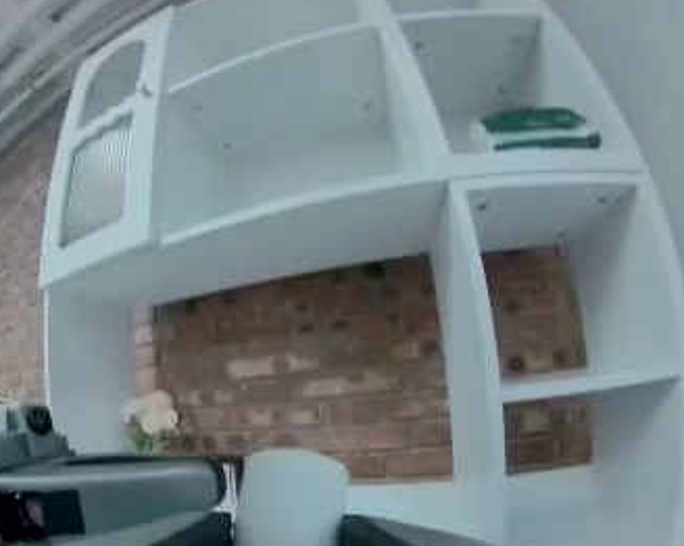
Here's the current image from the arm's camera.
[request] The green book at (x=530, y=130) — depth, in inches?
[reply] 16.9 inches
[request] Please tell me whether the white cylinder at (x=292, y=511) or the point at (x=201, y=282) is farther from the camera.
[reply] The point at (x=201, y=282)
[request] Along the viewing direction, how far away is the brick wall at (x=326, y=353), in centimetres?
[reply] 67.5 centimetres
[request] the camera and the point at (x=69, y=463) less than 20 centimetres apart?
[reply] Yes
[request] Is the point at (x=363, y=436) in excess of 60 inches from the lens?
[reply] No
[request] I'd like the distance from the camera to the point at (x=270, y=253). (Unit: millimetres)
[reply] 545 millimetres
